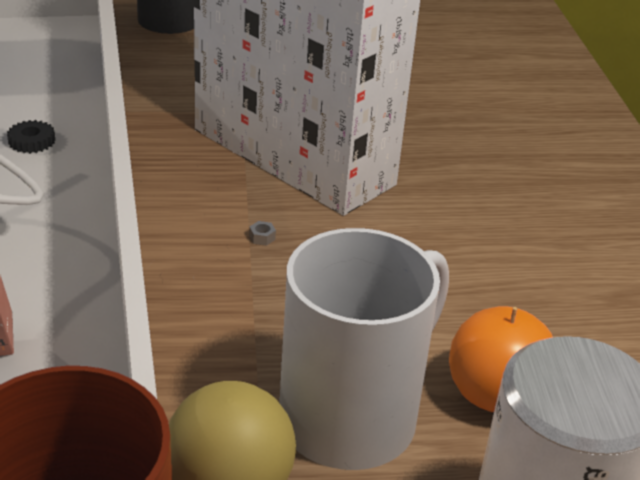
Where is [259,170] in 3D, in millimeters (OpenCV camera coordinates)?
(-46, -53, 807)

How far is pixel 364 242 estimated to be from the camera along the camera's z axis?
578 millimetres

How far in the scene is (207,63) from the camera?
80.0cm

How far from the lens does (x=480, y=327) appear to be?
0.596 m

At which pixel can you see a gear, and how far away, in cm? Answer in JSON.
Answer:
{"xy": [31, 136], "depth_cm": 80.2}

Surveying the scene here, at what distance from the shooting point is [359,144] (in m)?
0.737

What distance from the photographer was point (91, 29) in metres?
0.972

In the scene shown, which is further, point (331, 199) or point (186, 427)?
point (331, 199)

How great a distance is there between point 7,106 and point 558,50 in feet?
1.661

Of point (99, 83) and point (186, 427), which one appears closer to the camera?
point (186, 427)

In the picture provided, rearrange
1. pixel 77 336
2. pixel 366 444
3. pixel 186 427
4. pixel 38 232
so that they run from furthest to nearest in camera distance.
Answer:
pixel 38 232 > pixel 77 336 > pixel 366 444 > pixel 186 427

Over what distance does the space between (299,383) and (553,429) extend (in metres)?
0.148

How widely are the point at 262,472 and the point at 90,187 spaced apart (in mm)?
329

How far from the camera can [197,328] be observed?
2.162 feet

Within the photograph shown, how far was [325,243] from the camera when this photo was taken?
572 mm

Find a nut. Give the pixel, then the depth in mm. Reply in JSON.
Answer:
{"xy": [262, 233], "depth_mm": 729}

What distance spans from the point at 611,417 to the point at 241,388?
17.9cm

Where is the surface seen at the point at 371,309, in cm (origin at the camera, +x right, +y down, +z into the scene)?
(2.9, 4.0, 60.5)

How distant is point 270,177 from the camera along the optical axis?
0.801m
